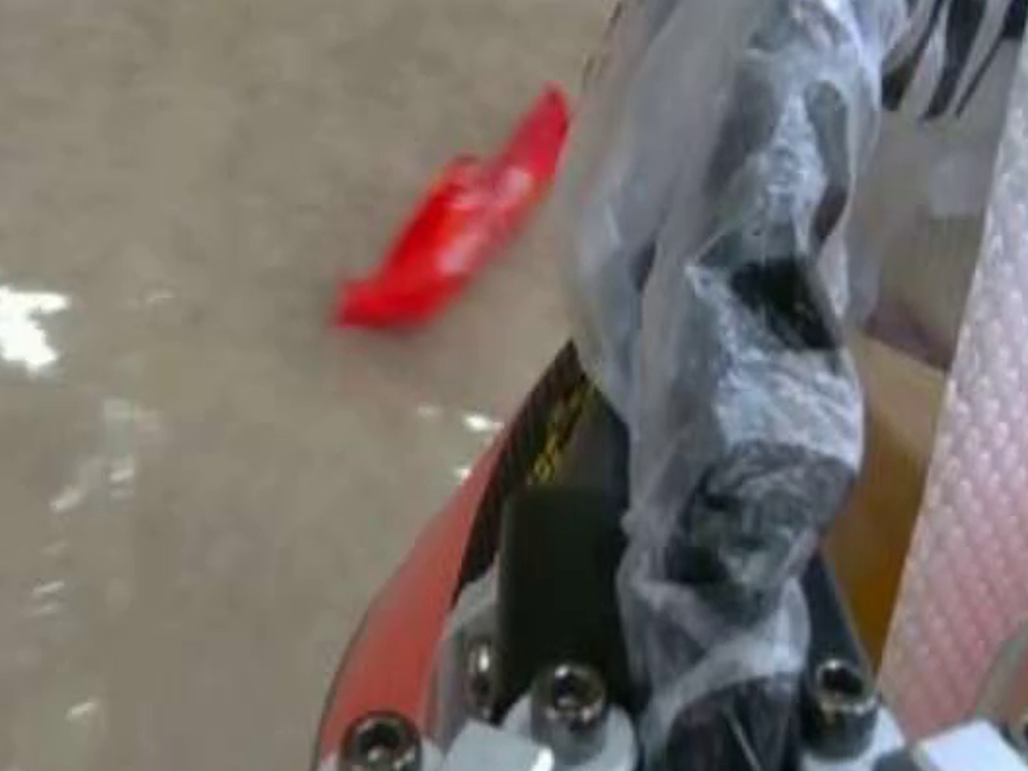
Width across the red wrapper, please. I need it in centimetres. Reply in plain English.
roughly 5.9 centimetres
